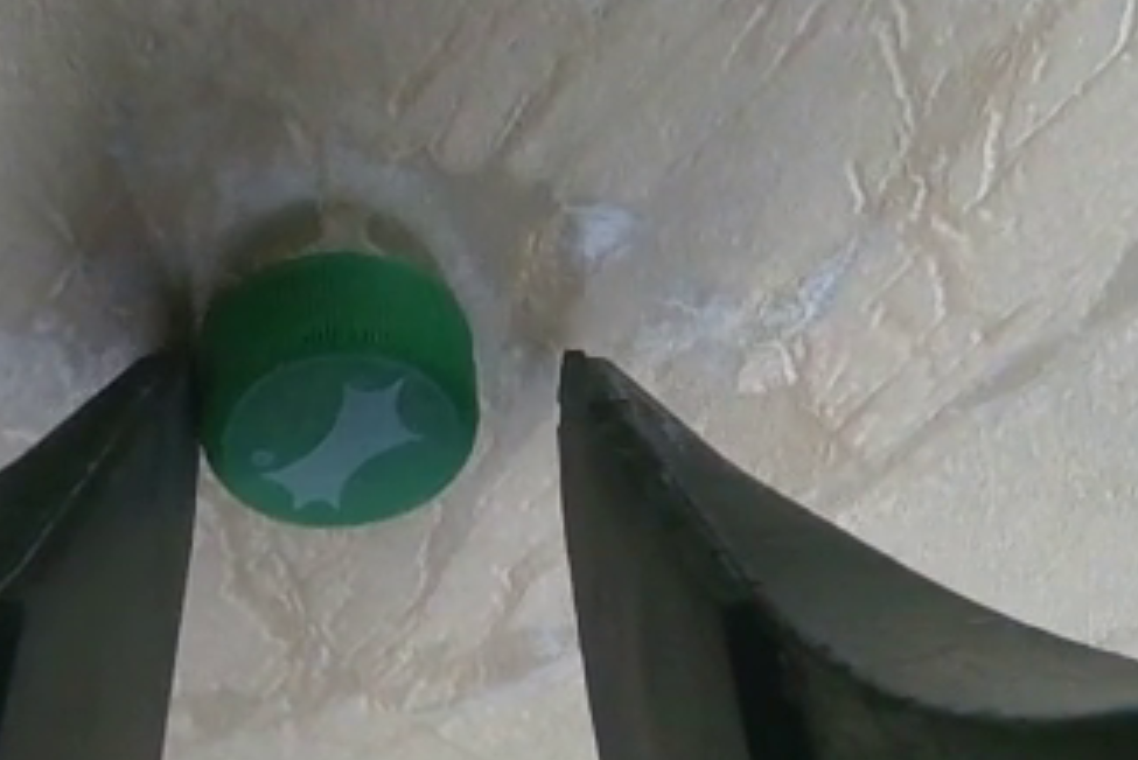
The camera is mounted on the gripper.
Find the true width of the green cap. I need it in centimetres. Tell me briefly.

roughly 2.6 cm

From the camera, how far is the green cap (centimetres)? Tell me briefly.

Estimated at 12.9 cm.

